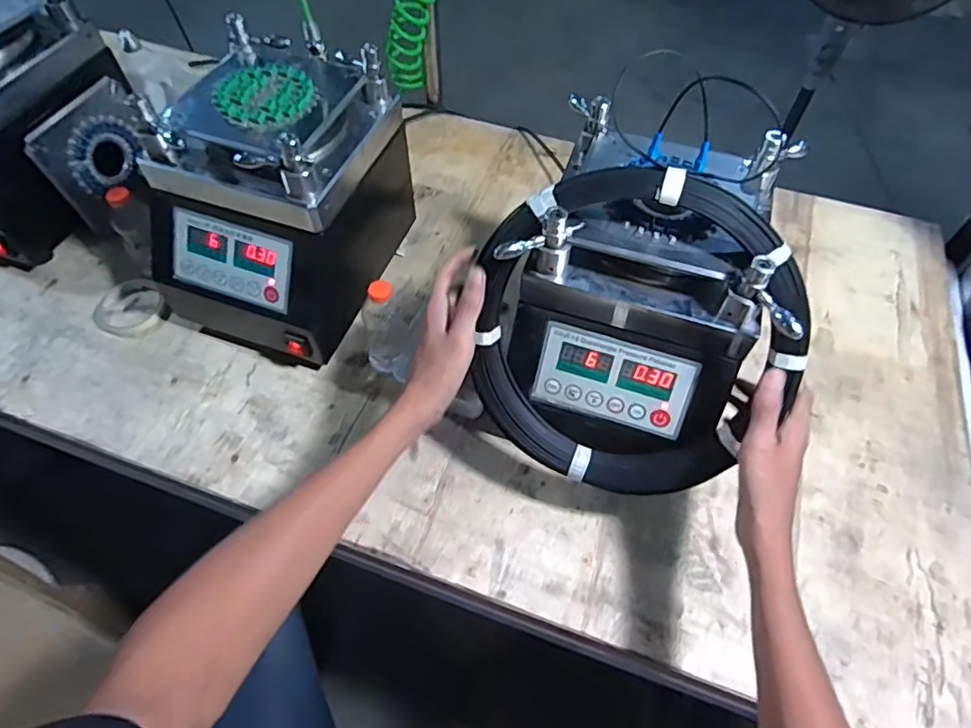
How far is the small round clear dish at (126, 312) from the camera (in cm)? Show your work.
Endpoints: (100, 330), (158, 289)
Actual size ≈ 9.6 cm
Size in the image = √((158 - 100)² + (330 - 289)²) = 71 px
Focal length ≈ 580 px
Distance from the camera = focal length · actual size / size in the image = 580 · 9.6 / 71 = 78.4 cm
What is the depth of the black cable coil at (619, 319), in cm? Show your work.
Endpoints: (478, 328), (810, 328)
Actual size ≈ 30.5 cm
Size in the image = 810 - 478 = 332 px
Distance from the camera = focal length · actual size / size in the image = 580 · 30.5 / 332 = 53.3 cm
